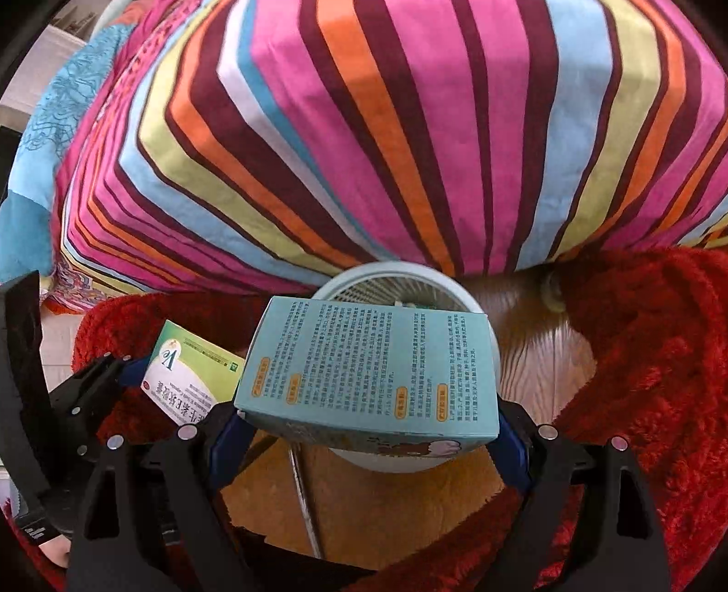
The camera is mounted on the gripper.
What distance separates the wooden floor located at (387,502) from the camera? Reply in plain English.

The distance from the camera to the wooden floor located at (387,502) is 19.3 in.

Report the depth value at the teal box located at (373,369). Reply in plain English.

The distance between the lens and the teal box located at (373,369) is 3.3 in.

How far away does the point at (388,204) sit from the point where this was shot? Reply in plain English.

Relative to the camera, the point at (388,204) sits at a depth of 7.4 in.

